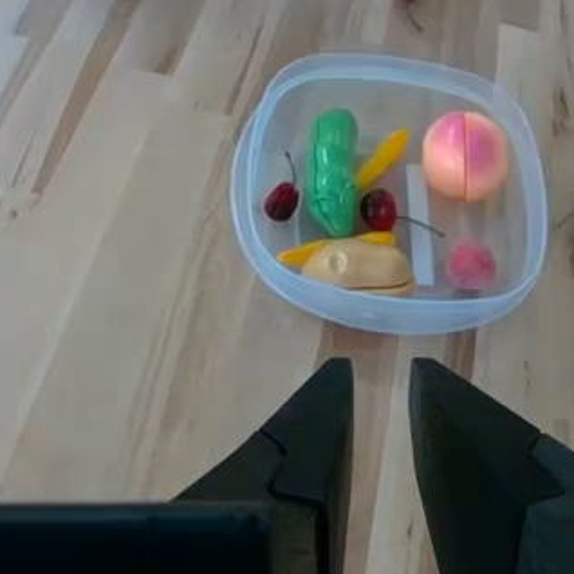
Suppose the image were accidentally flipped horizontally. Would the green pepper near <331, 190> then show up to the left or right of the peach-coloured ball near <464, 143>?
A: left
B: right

B

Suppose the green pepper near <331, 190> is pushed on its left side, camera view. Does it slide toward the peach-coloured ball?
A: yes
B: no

A

